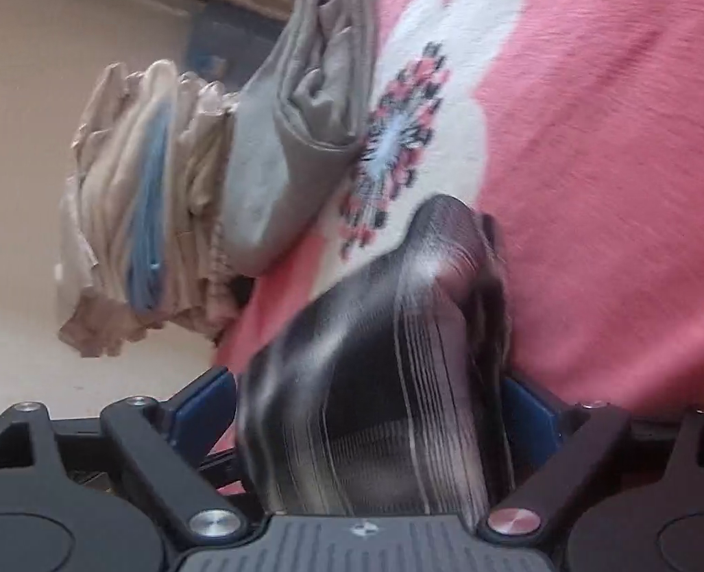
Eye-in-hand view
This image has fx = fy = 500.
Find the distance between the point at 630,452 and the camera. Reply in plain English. The camera is separated from the point at 630,452 by 0.078 metres.
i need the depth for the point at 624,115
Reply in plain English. The point at 624,115 appears at a camera distance of 0.131 metres.
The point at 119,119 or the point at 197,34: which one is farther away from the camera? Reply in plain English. Of the point at 119,119 and the point at 197,34, the more distant from the viewpoint is the point at 197,34.
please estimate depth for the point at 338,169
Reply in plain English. The estimated depth of the point at 338,169 from the camera is 0.354 metres.
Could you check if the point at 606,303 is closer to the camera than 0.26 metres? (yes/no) Yes.
